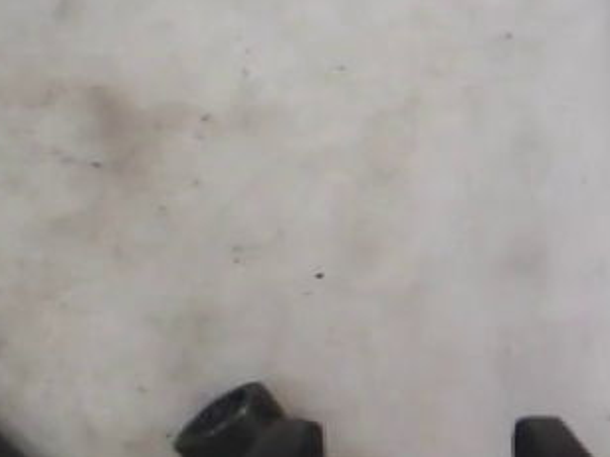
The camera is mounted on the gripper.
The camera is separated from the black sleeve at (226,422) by 16 centimetres.
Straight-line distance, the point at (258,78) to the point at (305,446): 8 centimetres.
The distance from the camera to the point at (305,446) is 11 centimetres.
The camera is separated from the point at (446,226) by 17 centimetres.
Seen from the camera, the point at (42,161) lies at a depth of 17 centimetres.
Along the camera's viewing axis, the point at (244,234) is 17 centimetres out.
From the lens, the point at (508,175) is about 17 centimetres away.
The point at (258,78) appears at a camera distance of 17 centimetres.
